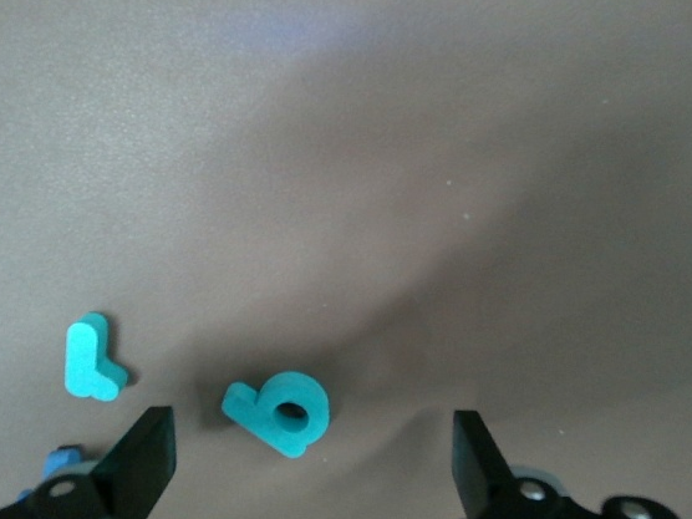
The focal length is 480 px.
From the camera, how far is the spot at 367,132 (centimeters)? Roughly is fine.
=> 14 centimeters.
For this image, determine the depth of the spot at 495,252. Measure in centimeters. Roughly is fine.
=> 15 centimeters.
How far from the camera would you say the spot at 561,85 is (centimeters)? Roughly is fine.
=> 14 centimeters.
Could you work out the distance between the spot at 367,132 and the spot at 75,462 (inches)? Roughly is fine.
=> 6 inches.
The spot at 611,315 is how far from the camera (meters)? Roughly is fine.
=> 0.16 meters.
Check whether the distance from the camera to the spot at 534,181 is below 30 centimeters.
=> Yes.
